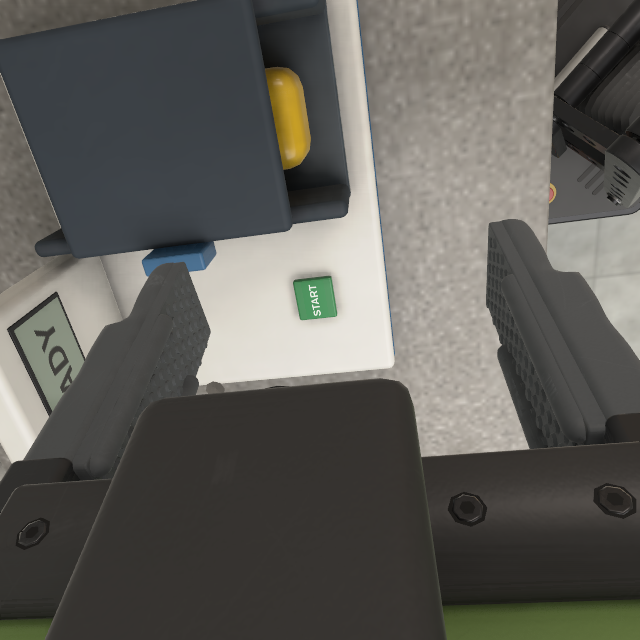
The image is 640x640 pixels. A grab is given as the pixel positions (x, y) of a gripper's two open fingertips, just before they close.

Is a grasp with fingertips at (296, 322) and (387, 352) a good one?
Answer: No

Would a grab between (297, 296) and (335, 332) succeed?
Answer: No

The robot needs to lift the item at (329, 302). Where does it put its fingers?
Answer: [[301, 254], [330, 336]]

